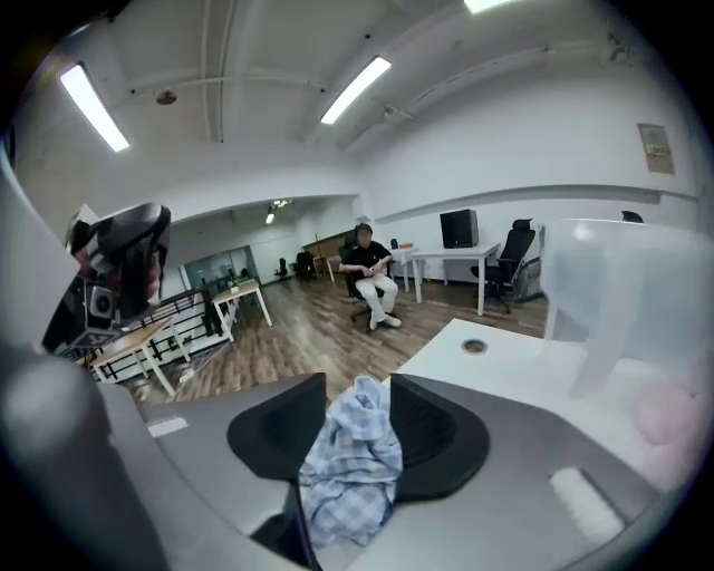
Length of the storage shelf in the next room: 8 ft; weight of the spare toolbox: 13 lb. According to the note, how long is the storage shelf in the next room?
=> The storage shelf is 8 ft long.
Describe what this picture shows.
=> A gripper's black jaws are closed around a blue and white checked cloth in a white-walled office, where a person in a dark top sits on a chair in the background.
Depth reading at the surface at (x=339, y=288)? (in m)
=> 4.29 m
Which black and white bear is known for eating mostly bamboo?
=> The giant panda eats mostly bamboo.
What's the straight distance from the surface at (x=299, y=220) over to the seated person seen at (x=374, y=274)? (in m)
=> 5.43 m
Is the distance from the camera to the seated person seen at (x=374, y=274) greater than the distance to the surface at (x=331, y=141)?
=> no
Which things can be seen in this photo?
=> There are black gripper jaws, a checked cloth, a seated person, tables, office chairs, a black boxy object on a table, a brush-like object and ceiling lights.
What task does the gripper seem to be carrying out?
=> Picking up checked fabric
